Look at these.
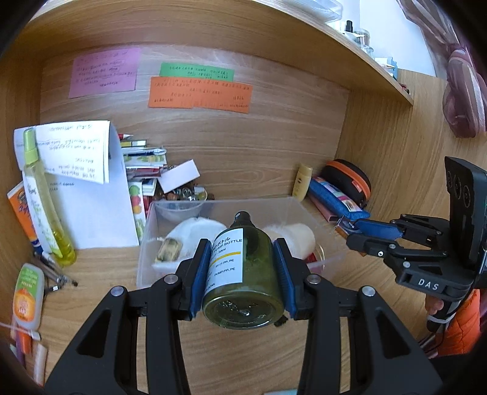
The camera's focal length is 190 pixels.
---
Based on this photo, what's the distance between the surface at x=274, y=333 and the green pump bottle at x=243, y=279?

Straight-line distance, the surface at x=274, y=333 to the green pump bottle at x=243, y=279: 0.178 meters.

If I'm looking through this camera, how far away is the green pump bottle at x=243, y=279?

The distance from the camera to the green pump bottle at x=243, y=279 is 0.078 meters.

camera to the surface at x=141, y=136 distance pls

The surface at x=141, y=136 sits 0.314 meters from the camera.

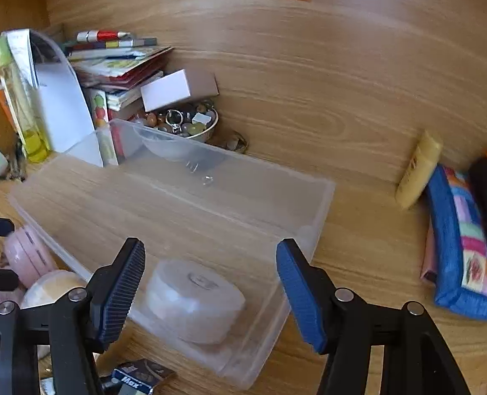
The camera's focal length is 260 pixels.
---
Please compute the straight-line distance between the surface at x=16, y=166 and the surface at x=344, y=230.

The distance separating the surface at x=16, y=166 and the surface at x=344, y=230 is roughly 0.482 meters.

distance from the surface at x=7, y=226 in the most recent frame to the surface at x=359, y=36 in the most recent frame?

The distance from the surface at x=7, y=226 in the most recent frame to the surface at x=359, y=36 in the most recent frame is 0.415 meters.

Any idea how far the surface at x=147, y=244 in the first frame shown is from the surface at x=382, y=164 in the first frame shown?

The surface at x=147, y=244 in the first frame shown and the surface at x=382, y=164 in the first frame shown sit about 0.536 meters from each other.

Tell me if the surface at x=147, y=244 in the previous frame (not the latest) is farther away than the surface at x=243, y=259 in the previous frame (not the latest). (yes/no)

yes

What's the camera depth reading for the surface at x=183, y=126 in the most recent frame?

The photo places the surface at x=183, y=126 in the most recent frame at a depth of 0.298 meters.

